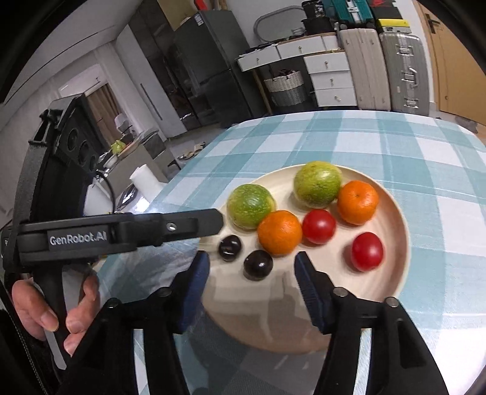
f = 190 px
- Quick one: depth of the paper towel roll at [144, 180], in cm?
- 51.7 cm
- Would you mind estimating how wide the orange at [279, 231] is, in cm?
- 3.6 cm
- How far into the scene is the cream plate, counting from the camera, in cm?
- 13.7 cm
